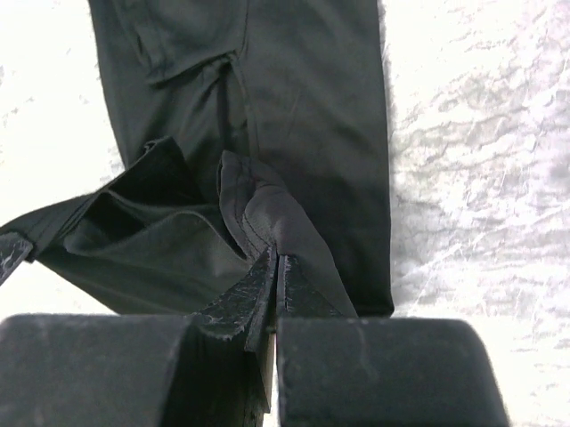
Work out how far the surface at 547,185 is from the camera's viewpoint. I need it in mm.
That's 208 millimeters.
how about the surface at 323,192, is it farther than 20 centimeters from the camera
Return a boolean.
true
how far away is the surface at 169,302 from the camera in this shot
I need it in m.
Roughly 0.241 meters from the viewpoint.
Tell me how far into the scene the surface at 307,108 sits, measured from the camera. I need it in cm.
23.9 centimeters or so.
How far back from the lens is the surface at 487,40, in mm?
I'd say 200 millimeters.
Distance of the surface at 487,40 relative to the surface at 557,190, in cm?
9.8 centimeters or so.
